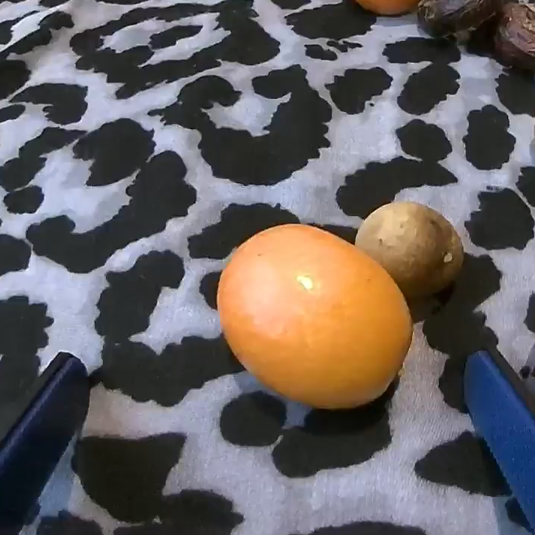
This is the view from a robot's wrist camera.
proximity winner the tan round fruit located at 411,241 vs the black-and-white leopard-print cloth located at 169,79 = tan round fruit
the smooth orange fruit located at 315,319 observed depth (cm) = 8.9
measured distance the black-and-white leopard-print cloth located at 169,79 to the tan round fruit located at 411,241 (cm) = 12.2
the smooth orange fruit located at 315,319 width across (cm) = 4.4
